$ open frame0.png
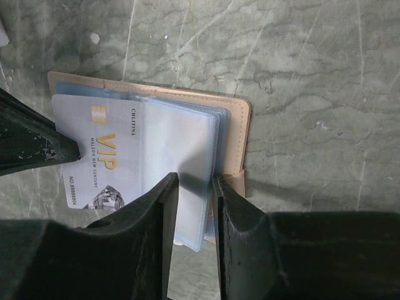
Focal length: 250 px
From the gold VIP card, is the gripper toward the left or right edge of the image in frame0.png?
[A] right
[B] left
[A]

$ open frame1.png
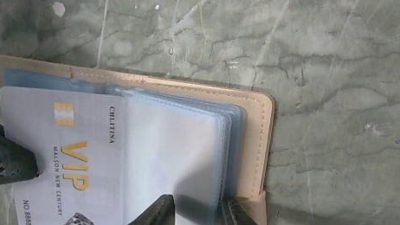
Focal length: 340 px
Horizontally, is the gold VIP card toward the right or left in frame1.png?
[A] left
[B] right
[A]

